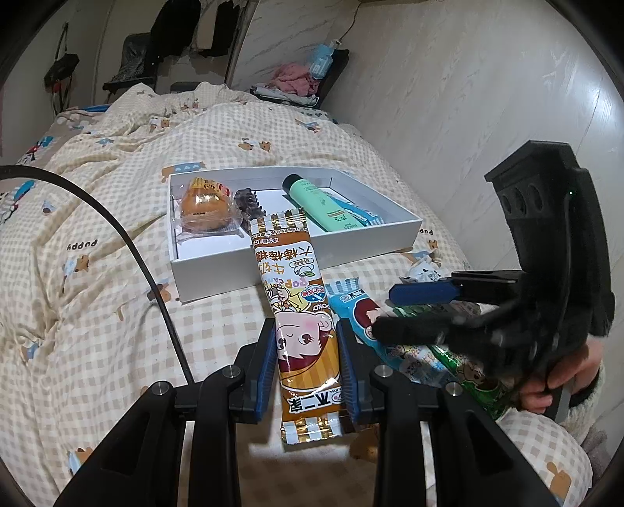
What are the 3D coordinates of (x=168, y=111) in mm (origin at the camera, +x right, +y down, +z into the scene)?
(-508, -575, 642)

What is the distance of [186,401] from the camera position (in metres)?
0.064

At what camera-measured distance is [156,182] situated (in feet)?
0.940

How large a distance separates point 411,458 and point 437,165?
970 mm

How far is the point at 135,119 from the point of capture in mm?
488

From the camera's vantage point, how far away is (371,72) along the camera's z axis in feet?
3.273

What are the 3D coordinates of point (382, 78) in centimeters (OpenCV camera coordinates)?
(41.0, -100.0, 93.7)

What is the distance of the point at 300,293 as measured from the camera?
0.125m

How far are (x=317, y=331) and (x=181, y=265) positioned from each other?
97 mm

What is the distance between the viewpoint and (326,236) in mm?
193

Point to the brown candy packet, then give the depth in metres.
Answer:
(300, 308), 0.119 metres

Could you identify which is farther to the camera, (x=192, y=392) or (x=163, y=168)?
(x=163, y=168)

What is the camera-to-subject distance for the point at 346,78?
3.977ft

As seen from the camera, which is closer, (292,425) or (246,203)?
(292,425)

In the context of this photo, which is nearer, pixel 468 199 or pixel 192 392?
pixel 192 392

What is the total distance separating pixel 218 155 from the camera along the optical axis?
1.144ft

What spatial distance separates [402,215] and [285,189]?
0.529 ft

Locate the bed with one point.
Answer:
(98, 273)

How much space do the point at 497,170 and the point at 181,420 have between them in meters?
0.245
